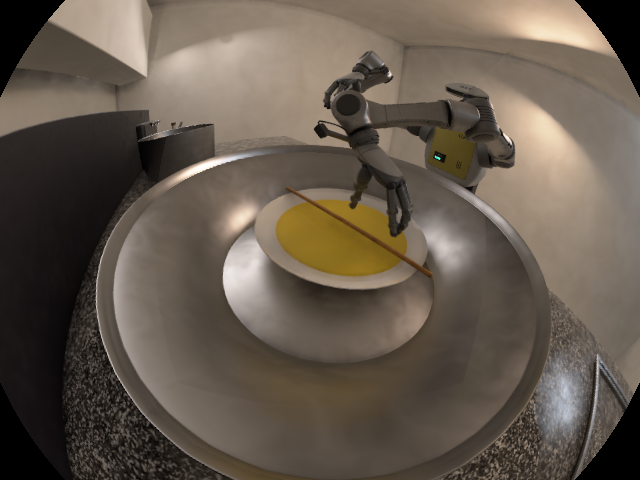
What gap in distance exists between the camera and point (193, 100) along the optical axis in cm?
158.3

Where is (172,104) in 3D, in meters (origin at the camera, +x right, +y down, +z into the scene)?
(-1.519, -1.396, 1.477)

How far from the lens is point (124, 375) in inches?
3.28

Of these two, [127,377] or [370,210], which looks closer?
[127,377]

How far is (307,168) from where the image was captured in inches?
25.53

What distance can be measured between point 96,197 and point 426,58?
3.910 meters

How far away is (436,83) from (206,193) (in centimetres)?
341.2

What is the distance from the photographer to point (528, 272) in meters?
0.238

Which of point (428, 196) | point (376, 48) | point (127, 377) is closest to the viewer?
point (127, 377)

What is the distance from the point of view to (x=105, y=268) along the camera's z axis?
0.524ft

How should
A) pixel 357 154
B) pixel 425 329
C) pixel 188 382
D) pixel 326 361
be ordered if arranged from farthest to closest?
pixel 357 154 > pixel 425 329 > pixel 326 361 > pixel 188 382

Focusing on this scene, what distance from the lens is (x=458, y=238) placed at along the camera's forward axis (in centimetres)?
42.7

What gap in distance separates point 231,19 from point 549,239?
436.1 centimetres

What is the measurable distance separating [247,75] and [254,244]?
228.2 cm

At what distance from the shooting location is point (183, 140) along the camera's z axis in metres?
0.743

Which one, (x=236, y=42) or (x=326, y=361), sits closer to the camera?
(x=326, y=361)

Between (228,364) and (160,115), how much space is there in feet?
8.088

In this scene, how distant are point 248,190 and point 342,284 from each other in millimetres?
379

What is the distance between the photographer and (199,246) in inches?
14.60

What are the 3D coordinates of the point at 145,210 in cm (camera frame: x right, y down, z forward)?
(-33.1, -5.6, 30.2)

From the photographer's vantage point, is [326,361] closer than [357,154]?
Yes

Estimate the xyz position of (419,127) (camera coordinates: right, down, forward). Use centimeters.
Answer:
(48.6, -55.0, 85.1)

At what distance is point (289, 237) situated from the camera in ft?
1.451
